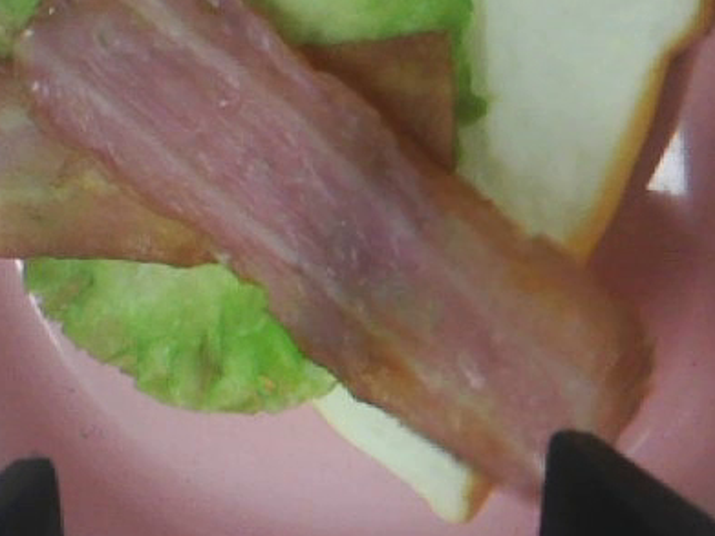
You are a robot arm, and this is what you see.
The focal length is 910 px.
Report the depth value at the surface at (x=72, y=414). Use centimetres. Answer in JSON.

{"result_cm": 21.6}

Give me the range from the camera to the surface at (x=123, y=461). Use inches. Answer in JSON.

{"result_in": 8.4}

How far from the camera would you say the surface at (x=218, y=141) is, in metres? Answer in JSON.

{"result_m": 0.167}

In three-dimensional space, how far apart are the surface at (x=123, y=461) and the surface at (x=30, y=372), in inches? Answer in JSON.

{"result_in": 1.3}

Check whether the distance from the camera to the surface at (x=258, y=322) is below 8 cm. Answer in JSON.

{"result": false}

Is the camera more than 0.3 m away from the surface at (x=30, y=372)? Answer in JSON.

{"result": false}

